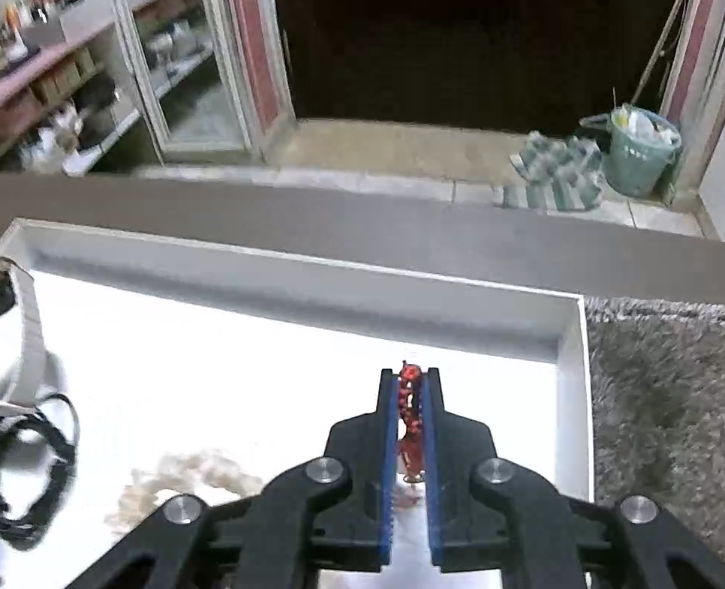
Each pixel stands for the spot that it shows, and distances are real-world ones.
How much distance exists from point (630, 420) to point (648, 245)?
123mm

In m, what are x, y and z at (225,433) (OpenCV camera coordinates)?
(-0.060, 0.060, 0.188)

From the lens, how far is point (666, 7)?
1.044 metres

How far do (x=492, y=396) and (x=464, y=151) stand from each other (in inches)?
59.64

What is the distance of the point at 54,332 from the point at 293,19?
62.74 inches

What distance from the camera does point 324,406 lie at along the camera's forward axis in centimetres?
19.3

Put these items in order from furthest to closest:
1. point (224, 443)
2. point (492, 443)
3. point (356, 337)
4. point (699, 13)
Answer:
1. point (699, 13)
2. point (356, 337)
3. point (224, 443)
4. point (492, 443)

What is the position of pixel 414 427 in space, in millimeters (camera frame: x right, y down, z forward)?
(13, 35, 118)

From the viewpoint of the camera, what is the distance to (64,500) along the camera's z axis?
0.548 feet

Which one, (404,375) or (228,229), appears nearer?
(404,375)

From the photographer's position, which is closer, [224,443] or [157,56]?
[224,443]

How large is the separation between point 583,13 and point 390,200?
1.415 m

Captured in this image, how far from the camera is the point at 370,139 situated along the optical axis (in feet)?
5.428

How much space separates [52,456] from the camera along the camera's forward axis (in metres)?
0.180

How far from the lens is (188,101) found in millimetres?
1792

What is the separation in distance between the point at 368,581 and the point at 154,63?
6.237 ft

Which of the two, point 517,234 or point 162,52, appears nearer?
point 517,234

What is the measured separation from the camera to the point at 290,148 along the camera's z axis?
1649mm

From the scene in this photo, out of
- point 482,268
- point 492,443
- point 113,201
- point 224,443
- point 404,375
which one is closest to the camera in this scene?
point 492,443

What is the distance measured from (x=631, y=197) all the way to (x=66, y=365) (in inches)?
63.29

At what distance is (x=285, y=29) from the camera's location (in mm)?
1491

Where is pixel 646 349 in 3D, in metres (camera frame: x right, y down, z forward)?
(0.134, 0.028, 0.189)

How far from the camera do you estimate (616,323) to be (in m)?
0.201
